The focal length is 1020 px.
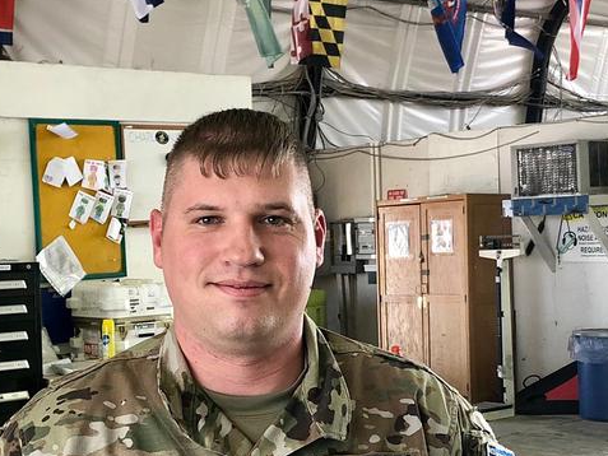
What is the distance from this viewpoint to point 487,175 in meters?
9.28

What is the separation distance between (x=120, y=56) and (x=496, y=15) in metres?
3.67

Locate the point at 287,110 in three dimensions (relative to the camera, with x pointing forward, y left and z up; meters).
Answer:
(10.23, 0.17, 1.18)

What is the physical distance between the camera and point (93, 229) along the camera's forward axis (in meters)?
5.61

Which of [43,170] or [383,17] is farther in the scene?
[383,17]

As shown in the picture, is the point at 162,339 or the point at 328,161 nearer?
the point at 162,339

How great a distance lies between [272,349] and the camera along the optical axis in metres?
1.52

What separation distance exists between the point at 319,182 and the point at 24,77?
5.59 m

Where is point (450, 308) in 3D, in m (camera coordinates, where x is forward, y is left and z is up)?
(8.88, -1.24, -0.69)

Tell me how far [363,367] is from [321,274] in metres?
9.20

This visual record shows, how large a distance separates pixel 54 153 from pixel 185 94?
930 mm

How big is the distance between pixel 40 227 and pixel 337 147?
5.52 metres

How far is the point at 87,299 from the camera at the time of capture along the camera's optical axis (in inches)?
208

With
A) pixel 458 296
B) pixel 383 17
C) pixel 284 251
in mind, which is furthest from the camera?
pixel 383 17

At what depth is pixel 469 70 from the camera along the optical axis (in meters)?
11.4

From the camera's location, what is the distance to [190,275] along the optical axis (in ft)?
4.89

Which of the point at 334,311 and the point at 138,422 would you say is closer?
the point at 138,422

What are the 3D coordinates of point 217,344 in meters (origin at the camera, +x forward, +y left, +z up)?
(1.49, 0.13, -0.17)

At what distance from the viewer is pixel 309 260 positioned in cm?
154

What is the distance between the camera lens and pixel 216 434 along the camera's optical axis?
5.07 ft

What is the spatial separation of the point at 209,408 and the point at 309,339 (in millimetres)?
196

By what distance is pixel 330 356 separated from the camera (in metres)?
1.66

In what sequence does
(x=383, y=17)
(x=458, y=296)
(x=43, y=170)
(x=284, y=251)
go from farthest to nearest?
(x=383, y=17) → (x=458, y=296) → (x=43, y=170) → (x=284, y=251)
